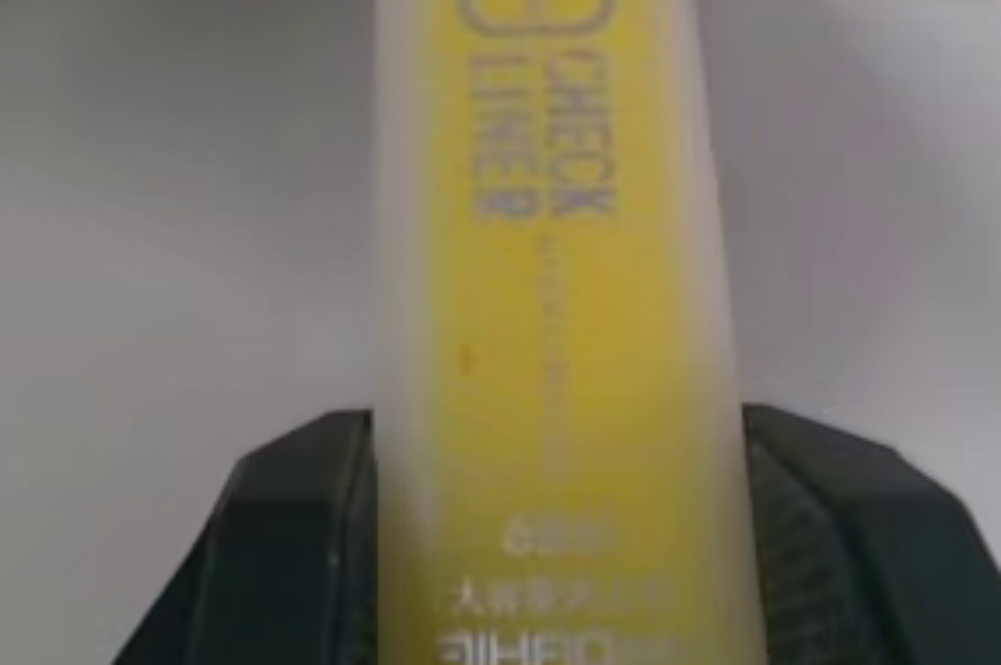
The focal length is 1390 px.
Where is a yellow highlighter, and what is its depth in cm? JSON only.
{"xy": [565, 572], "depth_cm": 8.5}
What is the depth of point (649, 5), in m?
0.102
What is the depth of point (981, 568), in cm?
7.1
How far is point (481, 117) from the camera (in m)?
0.099
